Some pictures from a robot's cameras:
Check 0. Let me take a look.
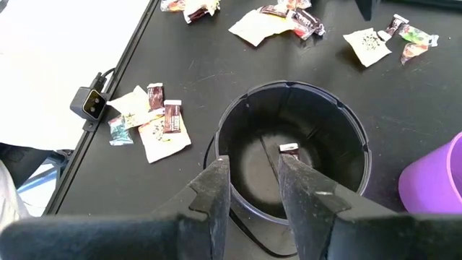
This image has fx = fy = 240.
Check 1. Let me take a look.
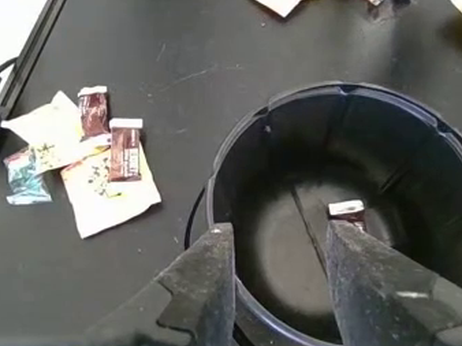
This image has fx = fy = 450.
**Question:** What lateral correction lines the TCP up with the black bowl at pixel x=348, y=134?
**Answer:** Roughly 0.080 m to the right.

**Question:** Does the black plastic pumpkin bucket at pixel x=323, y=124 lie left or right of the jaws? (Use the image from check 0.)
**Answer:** From what I can see, right.

